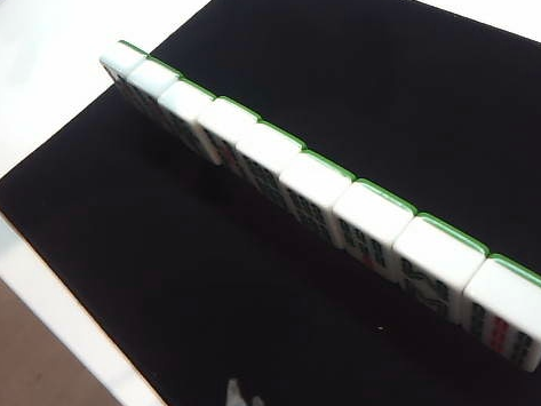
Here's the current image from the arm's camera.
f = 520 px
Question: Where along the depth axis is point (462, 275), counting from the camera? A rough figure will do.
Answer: approximately 0.20 metres

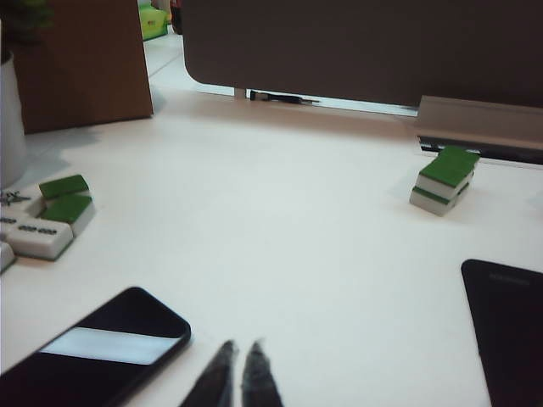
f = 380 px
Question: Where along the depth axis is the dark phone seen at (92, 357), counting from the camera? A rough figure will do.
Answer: approximately 0.26 metres

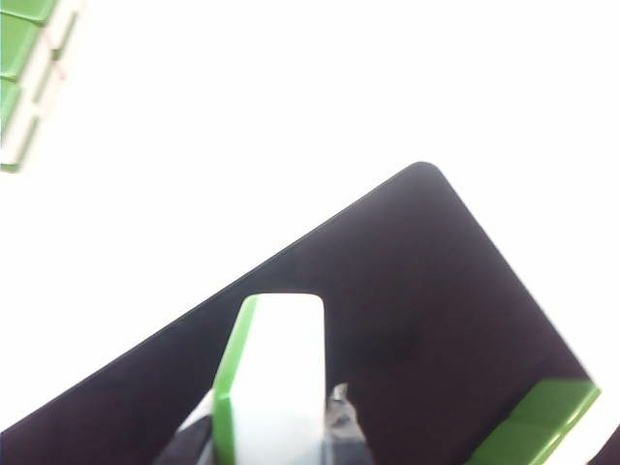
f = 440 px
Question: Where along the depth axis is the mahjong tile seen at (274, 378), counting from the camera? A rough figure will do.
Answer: approximately 0.10 metres

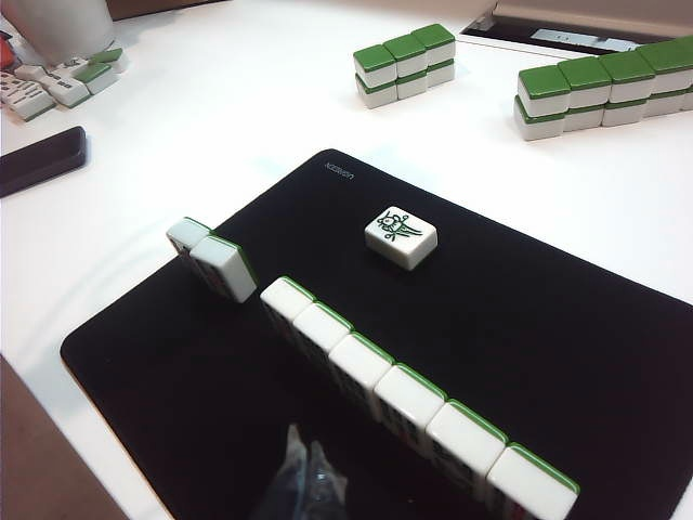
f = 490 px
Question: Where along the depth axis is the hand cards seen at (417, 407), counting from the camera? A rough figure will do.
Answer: approximately 0.24 metres

